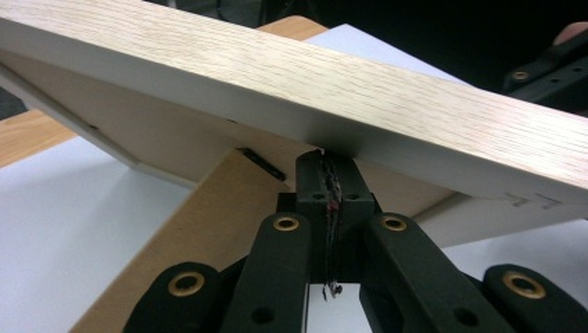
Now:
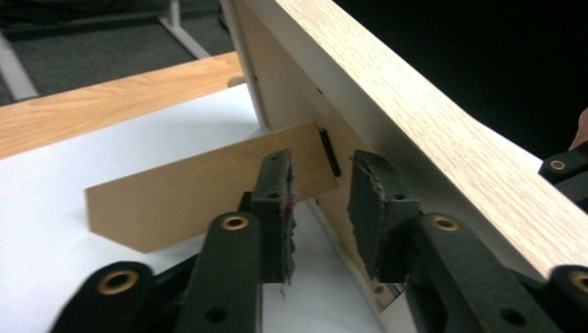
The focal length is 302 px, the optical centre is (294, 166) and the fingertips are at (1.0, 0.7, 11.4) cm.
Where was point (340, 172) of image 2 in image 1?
[285, 177]
